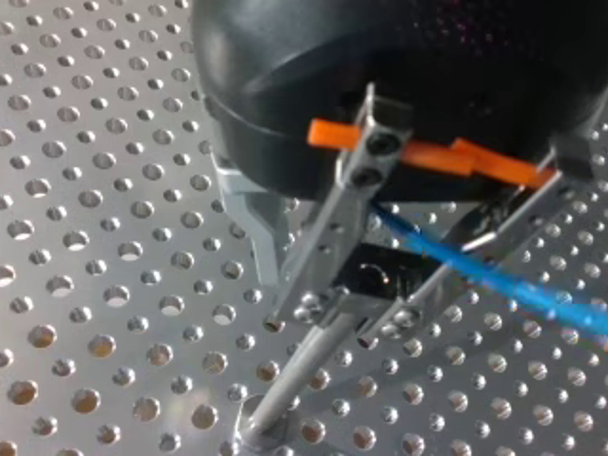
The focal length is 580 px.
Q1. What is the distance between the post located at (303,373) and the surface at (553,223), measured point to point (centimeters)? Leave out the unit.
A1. 20.2

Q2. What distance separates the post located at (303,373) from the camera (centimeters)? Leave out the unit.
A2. 15.1

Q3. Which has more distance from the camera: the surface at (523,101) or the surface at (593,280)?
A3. surface at (593,280)

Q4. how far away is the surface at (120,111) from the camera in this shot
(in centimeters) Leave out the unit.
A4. 26.8

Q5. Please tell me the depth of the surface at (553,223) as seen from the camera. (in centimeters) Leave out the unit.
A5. 29.8

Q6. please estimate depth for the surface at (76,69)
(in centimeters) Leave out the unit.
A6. 27.3

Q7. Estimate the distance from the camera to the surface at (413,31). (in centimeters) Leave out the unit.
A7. 7.2

